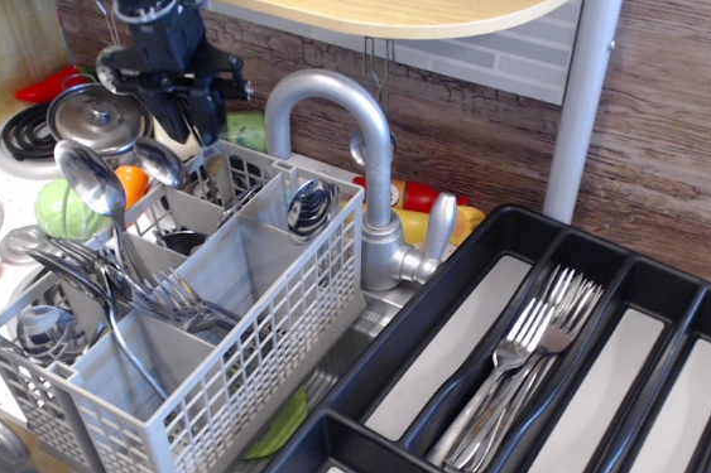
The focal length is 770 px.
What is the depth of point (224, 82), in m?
0.520
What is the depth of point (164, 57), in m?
0.495
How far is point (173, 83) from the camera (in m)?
0.524
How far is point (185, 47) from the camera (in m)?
0.501
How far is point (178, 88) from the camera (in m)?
0.524
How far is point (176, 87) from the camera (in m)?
0.523
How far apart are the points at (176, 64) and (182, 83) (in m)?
0.025
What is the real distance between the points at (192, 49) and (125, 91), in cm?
6.1
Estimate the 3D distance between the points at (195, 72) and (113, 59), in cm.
6.1
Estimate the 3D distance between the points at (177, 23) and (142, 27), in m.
0.022
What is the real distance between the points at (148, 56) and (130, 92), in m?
0.048
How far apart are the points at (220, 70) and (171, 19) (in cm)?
4.2
